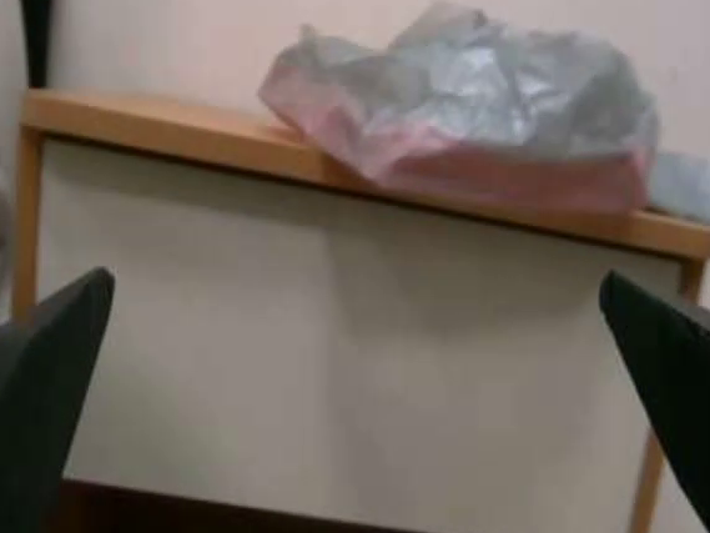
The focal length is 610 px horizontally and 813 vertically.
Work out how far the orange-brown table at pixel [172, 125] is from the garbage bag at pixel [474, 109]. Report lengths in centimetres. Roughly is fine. 15
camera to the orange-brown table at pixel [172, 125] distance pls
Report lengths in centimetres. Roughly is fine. 30
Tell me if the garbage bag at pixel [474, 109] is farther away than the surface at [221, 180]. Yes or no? no
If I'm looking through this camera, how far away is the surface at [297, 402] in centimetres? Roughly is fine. 34
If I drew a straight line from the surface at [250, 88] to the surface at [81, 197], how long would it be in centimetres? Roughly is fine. 34
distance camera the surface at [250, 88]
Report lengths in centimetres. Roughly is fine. 63
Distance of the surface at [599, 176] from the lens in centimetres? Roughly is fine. 29
